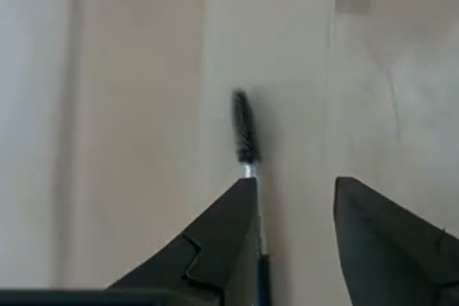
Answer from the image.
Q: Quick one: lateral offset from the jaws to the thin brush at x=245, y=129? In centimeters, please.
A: 1.4 centimeters to the left, approximately.
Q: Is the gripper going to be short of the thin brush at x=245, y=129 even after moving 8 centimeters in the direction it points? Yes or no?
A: No.
